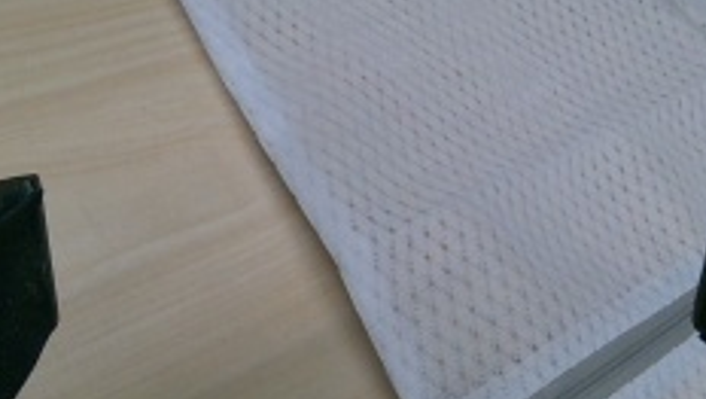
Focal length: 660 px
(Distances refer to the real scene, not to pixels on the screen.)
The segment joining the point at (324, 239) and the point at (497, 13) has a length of 12.9 centimeters.
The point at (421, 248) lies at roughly 21.7 centimeters from the camera.
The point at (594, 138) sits 25.6 centimeters from the camera.
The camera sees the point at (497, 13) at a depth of 27.4 centimeters.
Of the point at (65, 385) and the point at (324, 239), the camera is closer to the point at (65, 385).
